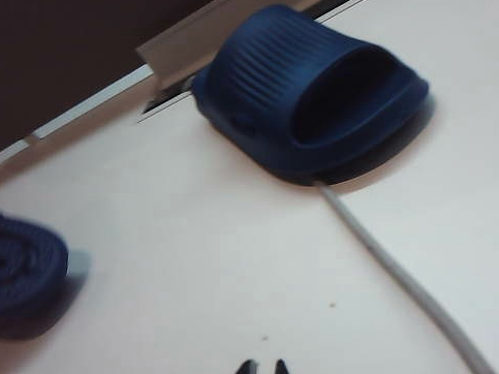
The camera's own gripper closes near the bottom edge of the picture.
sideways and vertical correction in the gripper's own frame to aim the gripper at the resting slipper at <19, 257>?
left by 227 millimetres, down by 166 millimetres
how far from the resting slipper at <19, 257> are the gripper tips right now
359 millimetres
